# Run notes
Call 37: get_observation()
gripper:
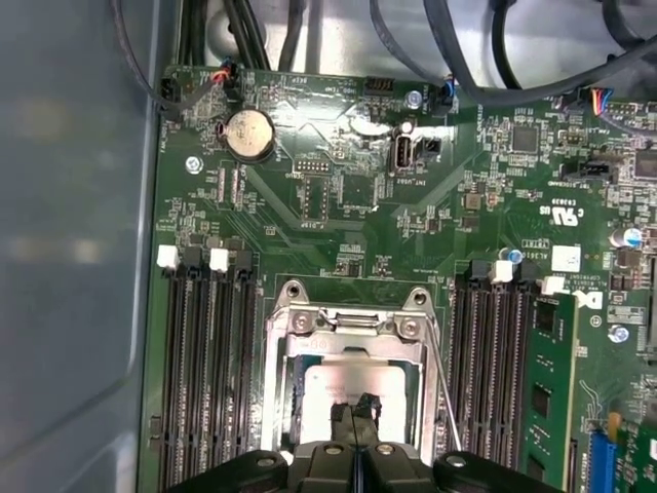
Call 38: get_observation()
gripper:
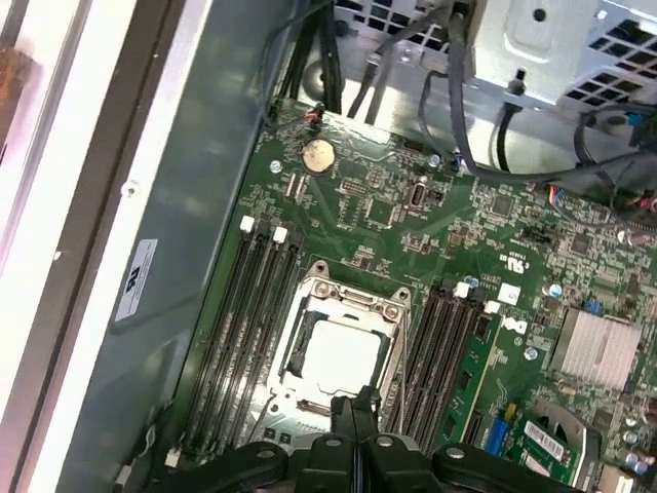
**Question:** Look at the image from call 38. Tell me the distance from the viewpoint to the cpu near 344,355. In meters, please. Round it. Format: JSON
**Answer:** {"estimate_m": 0.25}

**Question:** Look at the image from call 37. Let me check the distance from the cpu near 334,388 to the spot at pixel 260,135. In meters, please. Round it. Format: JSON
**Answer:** {"estimate_m": 0.11}

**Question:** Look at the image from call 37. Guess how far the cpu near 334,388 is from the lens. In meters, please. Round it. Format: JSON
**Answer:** {"estimate_m": 0.17}

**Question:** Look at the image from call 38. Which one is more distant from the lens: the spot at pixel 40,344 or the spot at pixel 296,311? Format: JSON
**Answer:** {"estimate": "spot at pixel 296,311"}

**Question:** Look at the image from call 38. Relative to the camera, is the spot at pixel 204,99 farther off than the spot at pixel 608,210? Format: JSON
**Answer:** {"estimate": false}

